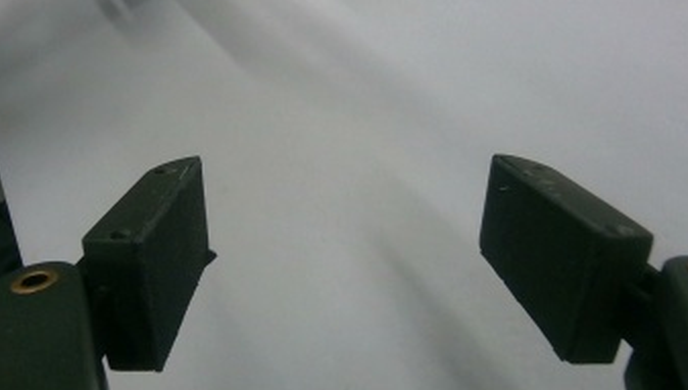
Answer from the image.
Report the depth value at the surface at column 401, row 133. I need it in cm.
Around 19.1 centimeters
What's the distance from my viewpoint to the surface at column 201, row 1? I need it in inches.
Around 11.6 inches
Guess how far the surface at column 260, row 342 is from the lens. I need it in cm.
Around 15.7 centimeters
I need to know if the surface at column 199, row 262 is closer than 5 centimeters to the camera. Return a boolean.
False
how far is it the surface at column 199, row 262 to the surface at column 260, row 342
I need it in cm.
Around 6.7 centimeters
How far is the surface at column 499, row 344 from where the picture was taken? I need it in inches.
Around 5.4 inches
